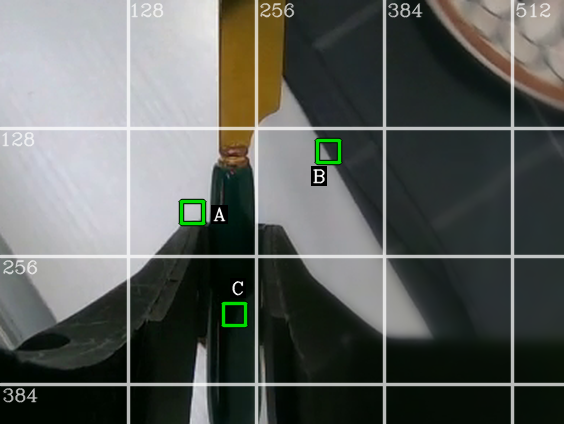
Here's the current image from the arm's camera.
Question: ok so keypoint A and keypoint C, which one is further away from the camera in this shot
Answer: keypoint A

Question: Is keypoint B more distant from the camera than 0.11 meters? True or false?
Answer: true

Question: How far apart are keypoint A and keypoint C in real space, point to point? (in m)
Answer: 0.185 meters

